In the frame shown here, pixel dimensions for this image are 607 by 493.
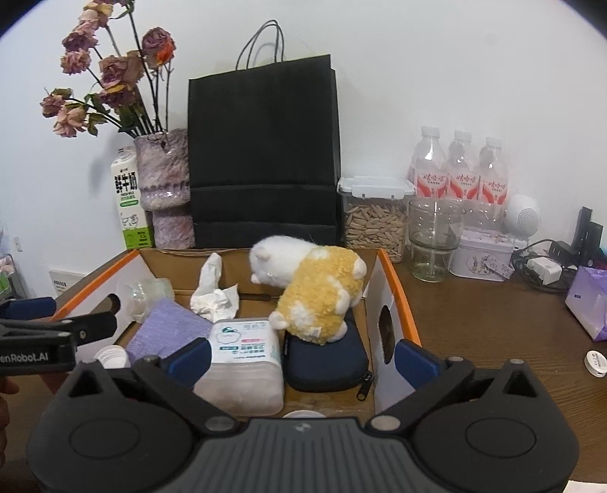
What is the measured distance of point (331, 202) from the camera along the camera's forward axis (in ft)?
1.354

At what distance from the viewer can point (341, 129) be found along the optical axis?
0.463 m

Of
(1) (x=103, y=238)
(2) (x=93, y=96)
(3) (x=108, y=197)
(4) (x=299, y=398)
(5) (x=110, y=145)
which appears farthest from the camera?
(1) (x=103, y=238)

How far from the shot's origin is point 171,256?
1.157ft

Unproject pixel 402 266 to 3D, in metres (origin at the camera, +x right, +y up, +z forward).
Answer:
(0.157, 0.013, 0.436)

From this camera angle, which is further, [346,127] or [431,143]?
[346,127]

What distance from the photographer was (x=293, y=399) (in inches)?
8.46

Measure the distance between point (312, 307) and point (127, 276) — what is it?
260mm

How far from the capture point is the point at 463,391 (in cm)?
7.4

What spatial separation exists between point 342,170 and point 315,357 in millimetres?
382

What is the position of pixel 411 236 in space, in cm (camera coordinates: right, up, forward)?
(16.1, 5.6, 40.2)

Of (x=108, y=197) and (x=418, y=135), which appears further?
(x=108, y=197)

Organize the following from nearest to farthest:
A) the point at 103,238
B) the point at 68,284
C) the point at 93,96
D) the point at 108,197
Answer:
the point at 93,96, the point at 108,197, the point at 103,238, the point at 68,284

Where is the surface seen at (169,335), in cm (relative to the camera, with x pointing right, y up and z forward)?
(-13.6, -6.2, 25.7)

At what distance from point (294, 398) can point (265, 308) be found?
0.480ft

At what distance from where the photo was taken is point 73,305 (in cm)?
22.6

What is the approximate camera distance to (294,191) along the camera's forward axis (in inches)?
16.57

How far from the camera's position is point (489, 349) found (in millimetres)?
252

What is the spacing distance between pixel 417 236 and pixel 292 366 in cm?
28.4

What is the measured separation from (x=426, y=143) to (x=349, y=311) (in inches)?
12.90

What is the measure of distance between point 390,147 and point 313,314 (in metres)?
0.387

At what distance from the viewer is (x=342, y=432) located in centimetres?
5.4
